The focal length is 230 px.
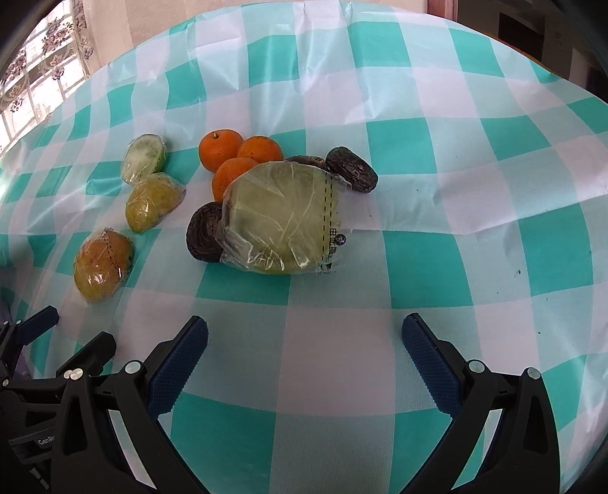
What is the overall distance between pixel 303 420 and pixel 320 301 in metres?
0.065

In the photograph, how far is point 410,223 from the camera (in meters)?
0.155

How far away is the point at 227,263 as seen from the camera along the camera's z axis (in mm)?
125

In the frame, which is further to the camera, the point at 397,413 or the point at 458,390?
the point at 397,413

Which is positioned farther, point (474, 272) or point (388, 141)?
point (388, 141)

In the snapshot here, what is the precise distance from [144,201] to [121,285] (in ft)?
0.235

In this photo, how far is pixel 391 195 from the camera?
0.171 m

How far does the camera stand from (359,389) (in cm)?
9.8

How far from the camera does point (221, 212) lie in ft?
0.448

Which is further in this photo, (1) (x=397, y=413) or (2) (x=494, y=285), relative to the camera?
(2) (x=494, y=285)

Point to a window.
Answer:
(34, 68)

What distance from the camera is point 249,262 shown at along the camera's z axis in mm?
119

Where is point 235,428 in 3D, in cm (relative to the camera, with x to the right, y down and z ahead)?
(-3.5, 8.7, 8.8)

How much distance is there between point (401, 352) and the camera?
0.106 meters

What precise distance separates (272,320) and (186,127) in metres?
0.241

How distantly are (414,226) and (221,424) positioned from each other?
0.171 m

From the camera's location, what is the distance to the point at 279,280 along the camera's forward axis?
0.445ft

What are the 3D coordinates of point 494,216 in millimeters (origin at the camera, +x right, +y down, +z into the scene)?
(137, -26, 128)
